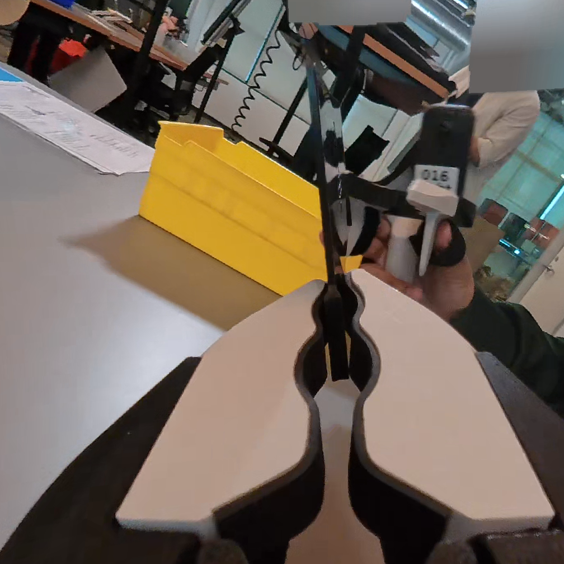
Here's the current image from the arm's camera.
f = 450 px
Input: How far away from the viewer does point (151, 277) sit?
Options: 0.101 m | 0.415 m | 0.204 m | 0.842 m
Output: 0.415 m
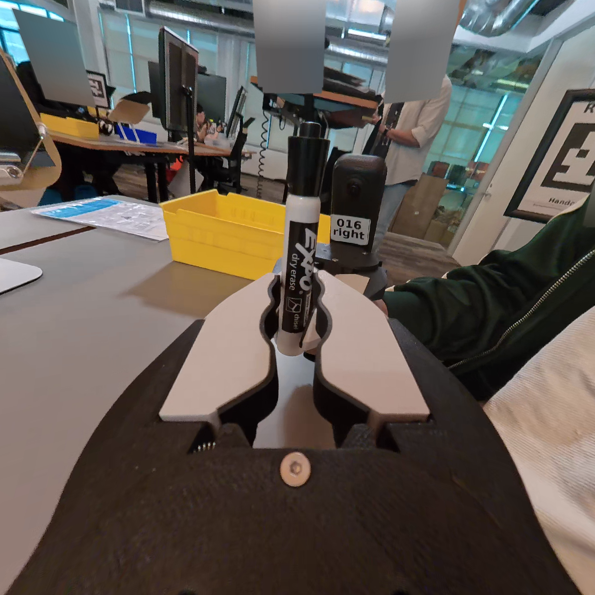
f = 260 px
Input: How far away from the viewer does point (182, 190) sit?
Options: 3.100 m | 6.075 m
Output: 3.100 m
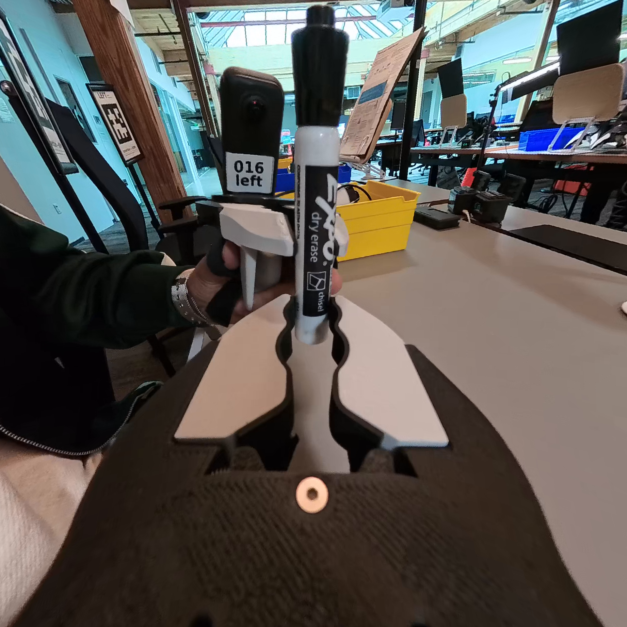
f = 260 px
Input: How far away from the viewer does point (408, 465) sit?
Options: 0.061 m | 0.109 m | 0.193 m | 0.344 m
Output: 0.061 m
